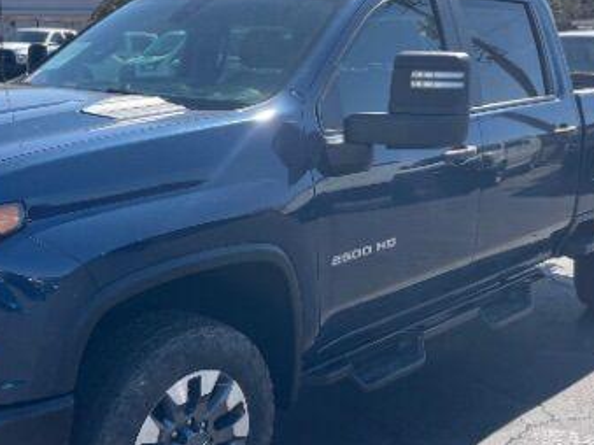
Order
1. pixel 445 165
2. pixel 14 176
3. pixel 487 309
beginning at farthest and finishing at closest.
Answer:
1. pixel 487 309
2. pixel 445 165
3. pixel 14 176

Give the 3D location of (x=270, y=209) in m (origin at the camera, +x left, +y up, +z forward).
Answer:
(0.09, 0.04, 3.21)

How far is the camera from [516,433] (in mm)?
4500

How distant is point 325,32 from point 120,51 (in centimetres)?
107

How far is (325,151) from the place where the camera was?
346 cm

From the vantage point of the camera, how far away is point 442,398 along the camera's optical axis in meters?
4.90

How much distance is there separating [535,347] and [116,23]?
10.1 feet

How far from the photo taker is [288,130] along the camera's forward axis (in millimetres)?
3354

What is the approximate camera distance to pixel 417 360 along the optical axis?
409cm

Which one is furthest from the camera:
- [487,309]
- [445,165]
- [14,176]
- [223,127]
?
[487,309]

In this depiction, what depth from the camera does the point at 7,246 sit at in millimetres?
2521

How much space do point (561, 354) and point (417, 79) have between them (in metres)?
2.84

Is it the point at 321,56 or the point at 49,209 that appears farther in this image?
the point at 321,56

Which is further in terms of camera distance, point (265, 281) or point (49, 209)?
point (265, 281)

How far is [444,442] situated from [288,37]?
1947 millimetres

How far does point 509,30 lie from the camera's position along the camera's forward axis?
16.5 feet

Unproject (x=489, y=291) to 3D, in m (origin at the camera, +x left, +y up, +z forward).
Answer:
(-0.95, -0.34, 4.84)

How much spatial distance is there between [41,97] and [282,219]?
3.67 ft

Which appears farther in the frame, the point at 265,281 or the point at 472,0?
the point at 472,0

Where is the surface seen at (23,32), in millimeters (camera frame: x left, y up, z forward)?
(9353, 6529, 32121)

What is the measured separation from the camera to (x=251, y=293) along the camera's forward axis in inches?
134

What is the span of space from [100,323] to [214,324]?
0.39m

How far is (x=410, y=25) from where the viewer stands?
4.24m
